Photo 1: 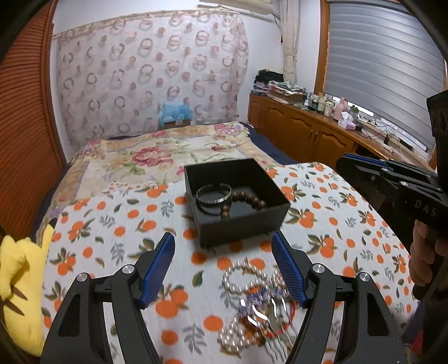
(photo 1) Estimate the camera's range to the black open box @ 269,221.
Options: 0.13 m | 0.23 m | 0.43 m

0.23 m

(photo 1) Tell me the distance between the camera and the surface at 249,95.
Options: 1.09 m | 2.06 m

2.06 m

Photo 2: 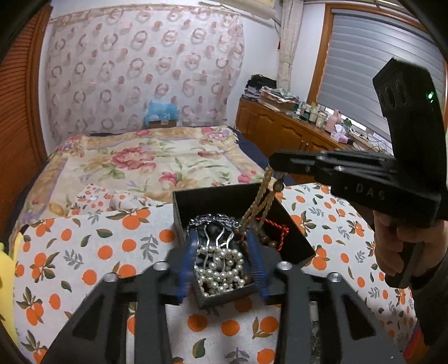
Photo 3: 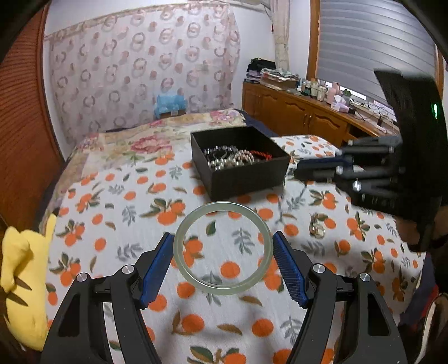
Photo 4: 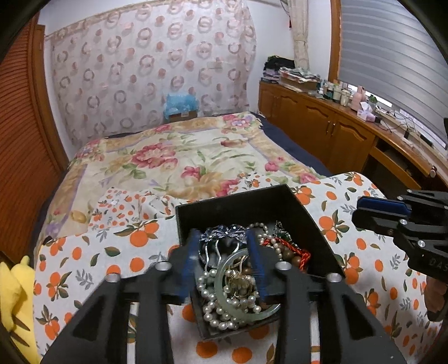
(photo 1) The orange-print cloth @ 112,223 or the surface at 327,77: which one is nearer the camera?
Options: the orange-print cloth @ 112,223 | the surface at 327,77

the orange-print cloth @ 112,223

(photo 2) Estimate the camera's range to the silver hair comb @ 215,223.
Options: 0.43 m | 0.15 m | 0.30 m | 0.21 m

0.21 m

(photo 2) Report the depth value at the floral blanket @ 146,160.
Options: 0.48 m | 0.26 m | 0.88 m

0.88 m

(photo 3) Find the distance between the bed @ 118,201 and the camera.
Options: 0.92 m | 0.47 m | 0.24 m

0.24 m

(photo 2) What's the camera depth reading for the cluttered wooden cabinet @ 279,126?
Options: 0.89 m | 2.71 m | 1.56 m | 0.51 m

1.56 m

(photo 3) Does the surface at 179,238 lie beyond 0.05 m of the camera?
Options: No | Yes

Yes

